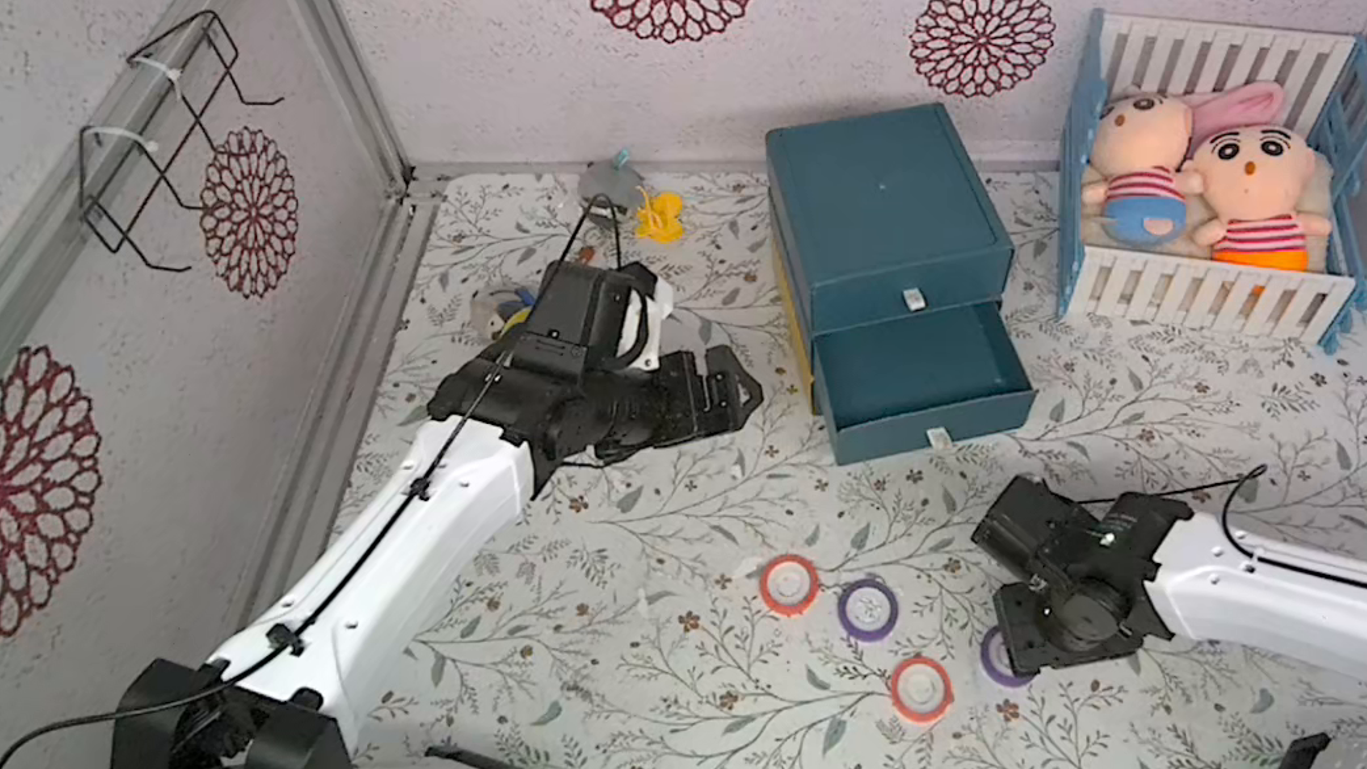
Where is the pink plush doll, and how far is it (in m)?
(1142, 141), 1.073 m
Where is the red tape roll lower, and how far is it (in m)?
(921, 692), 0.839 m
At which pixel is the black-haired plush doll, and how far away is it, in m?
(1248, 163), 1.031 m
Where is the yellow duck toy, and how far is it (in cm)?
(660, 219), 117.0 cm
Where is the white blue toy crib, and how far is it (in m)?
(1330, 91), 1.134 m
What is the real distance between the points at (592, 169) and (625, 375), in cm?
48.7
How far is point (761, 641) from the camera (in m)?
0.87
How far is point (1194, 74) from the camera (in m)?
1.15
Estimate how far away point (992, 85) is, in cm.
121.2
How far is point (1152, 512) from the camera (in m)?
0.63
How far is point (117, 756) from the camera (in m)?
0.41
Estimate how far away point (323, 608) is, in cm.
45.6
